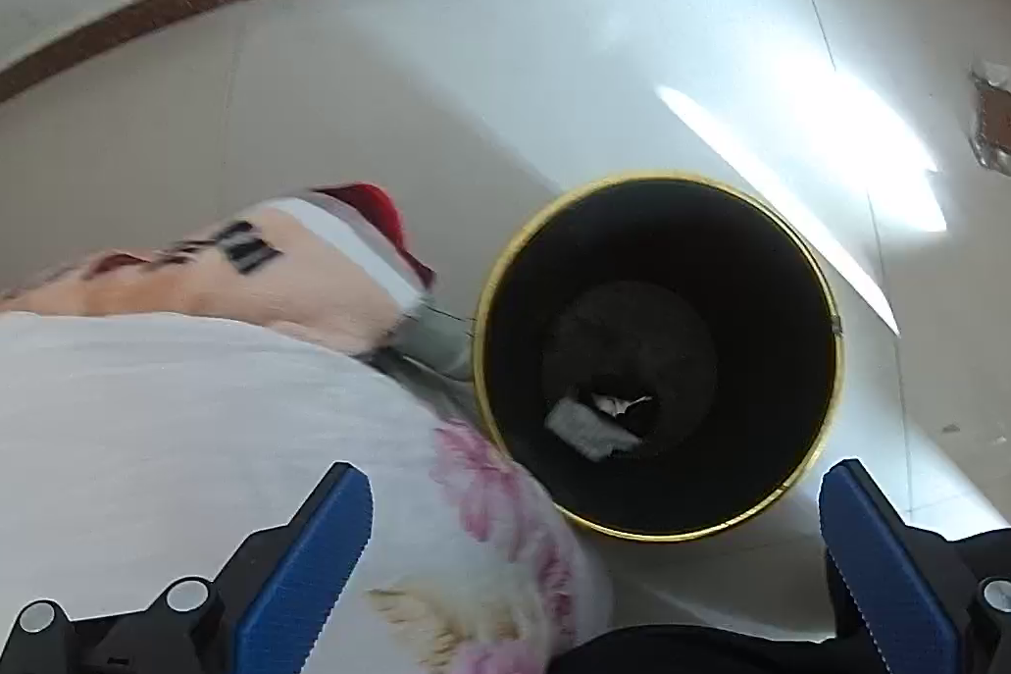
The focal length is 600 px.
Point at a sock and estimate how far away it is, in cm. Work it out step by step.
Position in the image: (598, 421)
Opposite edges: (554, 405), (617, 452)
Apparent span = sqrt((617 - 554)**2 + (452 - 405)**2) = 79 px
Real span ~ 7.5 cm
Depth = focal length * real span / apparent span = 600 * 7.5 / 79 = 57.0 cm
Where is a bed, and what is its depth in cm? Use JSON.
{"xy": [118, 468], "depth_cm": 11.1}
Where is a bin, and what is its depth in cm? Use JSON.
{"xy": [662, 360], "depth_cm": 59.8}
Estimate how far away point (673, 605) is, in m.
0.57
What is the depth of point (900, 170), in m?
0.66
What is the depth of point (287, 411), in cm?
14.6
